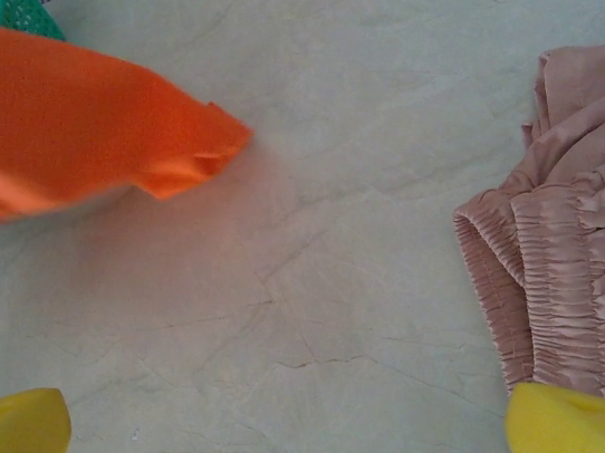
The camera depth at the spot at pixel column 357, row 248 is 12.5 in.
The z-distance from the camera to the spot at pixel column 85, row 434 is 14.3 in.
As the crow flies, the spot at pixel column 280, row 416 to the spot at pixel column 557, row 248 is 8.0 in.
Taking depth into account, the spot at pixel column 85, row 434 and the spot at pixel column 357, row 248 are 11.3 in apart.
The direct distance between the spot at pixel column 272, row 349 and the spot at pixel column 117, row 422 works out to 6.2 in.
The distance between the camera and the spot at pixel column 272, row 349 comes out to 12.6 in.
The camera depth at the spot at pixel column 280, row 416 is 11.8 in.
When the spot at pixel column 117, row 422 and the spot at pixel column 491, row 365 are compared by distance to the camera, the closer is the spot at pixel column 491, row 365.
